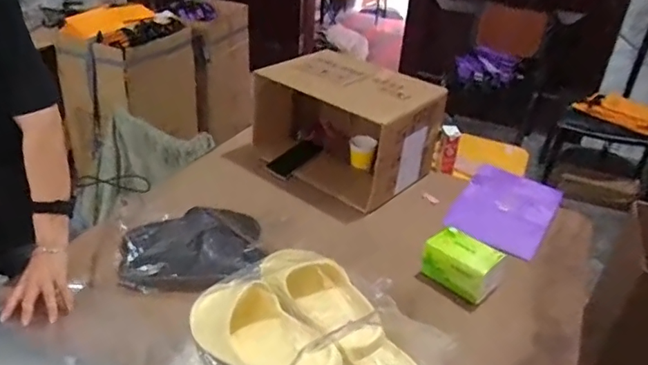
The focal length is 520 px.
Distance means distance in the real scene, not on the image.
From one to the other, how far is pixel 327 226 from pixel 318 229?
0.066 ft

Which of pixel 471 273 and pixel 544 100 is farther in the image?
pixel 544 100

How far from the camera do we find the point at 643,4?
1.847 m

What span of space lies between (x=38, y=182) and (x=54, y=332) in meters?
0.250

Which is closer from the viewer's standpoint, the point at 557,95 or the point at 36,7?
the point at 36,7

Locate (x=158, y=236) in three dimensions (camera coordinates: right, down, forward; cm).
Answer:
(-30.8, 10.0, 95.8)

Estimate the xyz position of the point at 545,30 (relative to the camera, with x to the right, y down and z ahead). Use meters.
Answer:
(0.954, -0.653, 2.219)

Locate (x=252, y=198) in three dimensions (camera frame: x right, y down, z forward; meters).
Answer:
(-0.154, 0.035, 1.112)

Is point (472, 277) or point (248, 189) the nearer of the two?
point (472, 277)

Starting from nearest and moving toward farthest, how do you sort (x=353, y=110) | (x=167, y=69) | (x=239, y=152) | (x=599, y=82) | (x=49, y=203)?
(x=49, y=203) → (x=353, y=110) → (x=239, y=152) → (x=167, y=69) → (x=599, y=82)

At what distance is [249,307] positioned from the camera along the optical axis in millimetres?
661

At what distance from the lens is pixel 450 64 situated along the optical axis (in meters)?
2.647

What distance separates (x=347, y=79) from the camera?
117.8cm

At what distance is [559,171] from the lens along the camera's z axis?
235.8cm

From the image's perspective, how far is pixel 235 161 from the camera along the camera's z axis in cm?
123.7

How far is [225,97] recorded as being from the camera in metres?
2.294

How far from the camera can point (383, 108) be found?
3.609ft

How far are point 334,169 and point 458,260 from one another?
49.6cm

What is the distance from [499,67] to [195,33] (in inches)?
52.98

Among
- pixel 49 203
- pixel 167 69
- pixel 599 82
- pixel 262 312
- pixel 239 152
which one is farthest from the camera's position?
pixel 599 82

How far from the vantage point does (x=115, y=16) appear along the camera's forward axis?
1887 millimetres

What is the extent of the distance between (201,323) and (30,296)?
34.3cm

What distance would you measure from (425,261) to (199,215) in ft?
1.462
